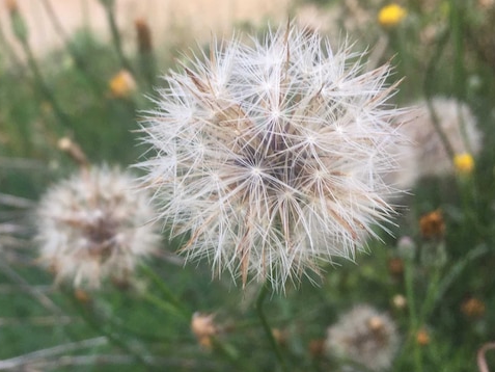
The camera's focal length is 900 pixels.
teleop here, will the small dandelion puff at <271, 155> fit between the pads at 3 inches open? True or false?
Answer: true
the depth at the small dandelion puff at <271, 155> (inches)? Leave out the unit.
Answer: 5.4
